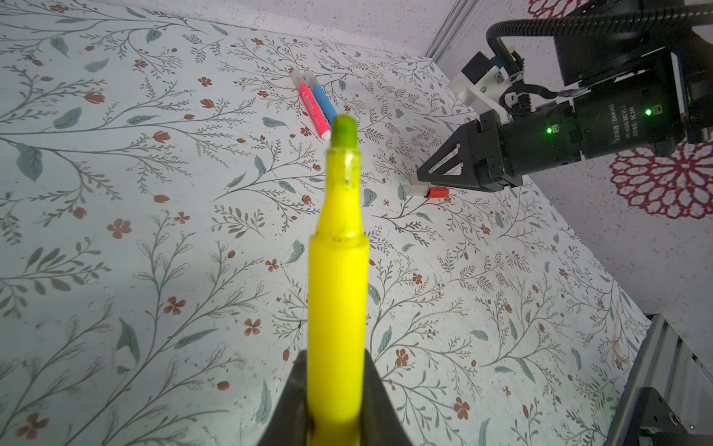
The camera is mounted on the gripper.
what is distance between the yellow pen near <336, 309> and the point at <262, 304>
Use centimetres. A rough figure will do.
Answer: 18 centimetres.
Tell me the distance from the viewpoint to the yellow pen near <336, 309>. Use centimetres. A rough figure will do.
Answer: 6 centimetres.
How much larger is the depth of the point at <587, 238> than that of the point at <141, 263> (centimetres)? A rough figure will do.
Answer: 32 centimetres.
What is the depth value of the point at <346, 365> (centimetres)? A rough figure will do.
Answer: 6 centimetres.
